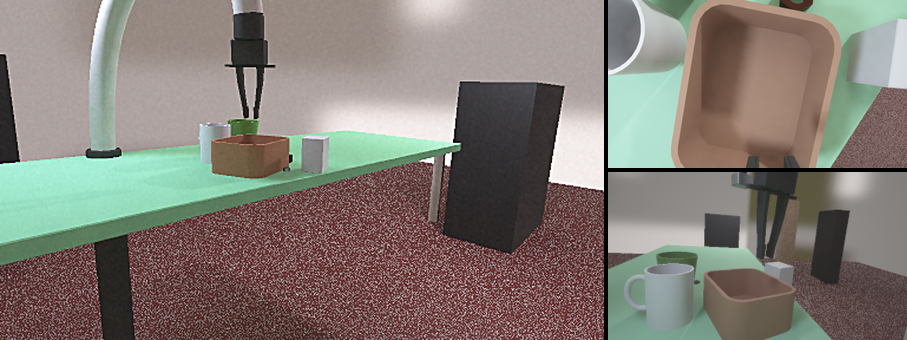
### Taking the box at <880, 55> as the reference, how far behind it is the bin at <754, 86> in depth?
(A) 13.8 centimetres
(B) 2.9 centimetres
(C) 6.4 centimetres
C

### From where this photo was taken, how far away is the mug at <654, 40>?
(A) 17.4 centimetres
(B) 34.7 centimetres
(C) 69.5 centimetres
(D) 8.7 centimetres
A

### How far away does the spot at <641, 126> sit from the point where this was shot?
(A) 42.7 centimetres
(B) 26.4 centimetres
B

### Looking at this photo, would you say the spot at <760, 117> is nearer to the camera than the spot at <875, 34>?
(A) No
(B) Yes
A

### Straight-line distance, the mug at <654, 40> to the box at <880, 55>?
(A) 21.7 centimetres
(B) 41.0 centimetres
A

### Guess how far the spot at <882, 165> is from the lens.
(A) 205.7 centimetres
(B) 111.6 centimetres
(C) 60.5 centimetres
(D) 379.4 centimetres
B

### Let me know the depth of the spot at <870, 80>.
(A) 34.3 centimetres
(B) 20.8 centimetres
B

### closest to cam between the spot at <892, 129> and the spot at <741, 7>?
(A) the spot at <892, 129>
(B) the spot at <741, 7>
B

